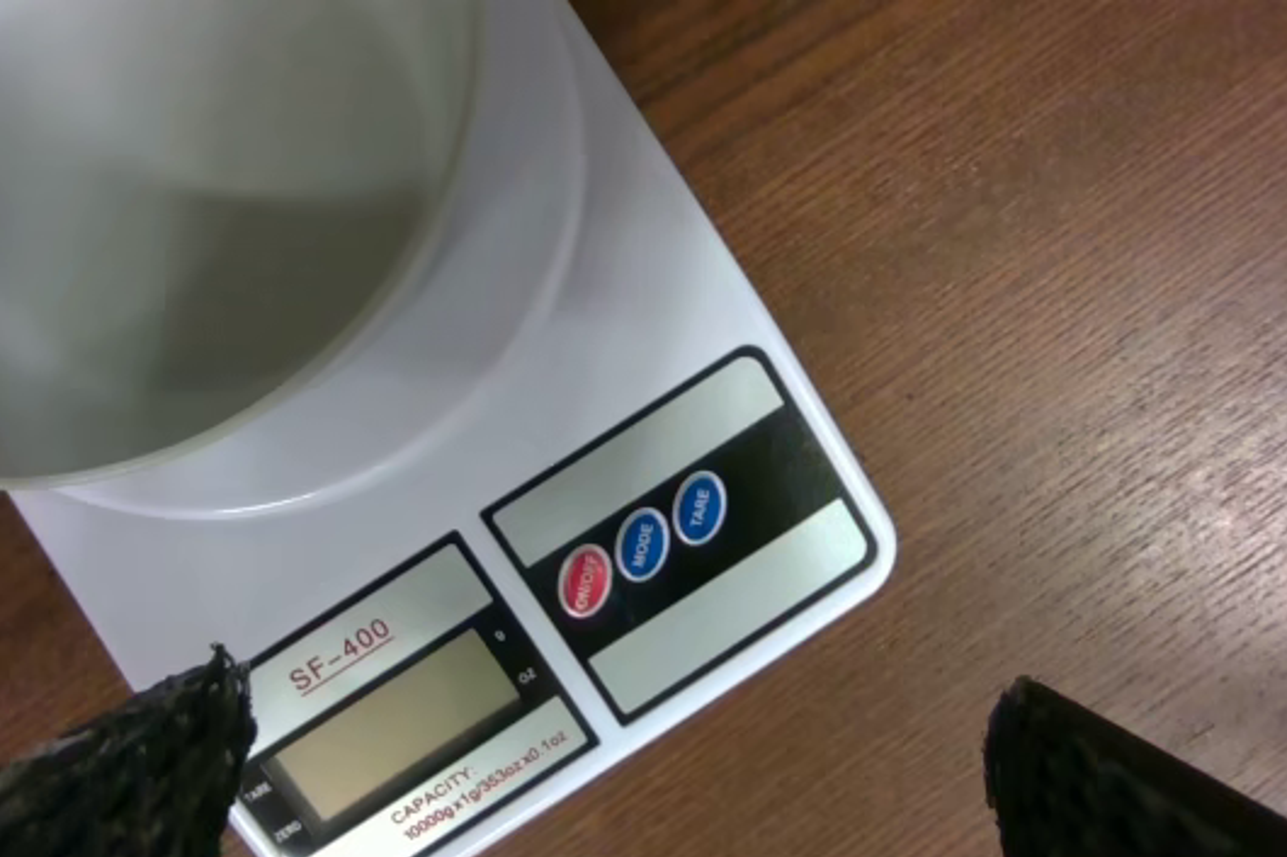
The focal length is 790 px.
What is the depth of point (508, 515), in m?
0.165
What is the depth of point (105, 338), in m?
0.142
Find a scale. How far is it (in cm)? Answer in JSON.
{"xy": [520, 535], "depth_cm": 16.5}
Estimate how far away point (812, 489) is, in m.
0.170
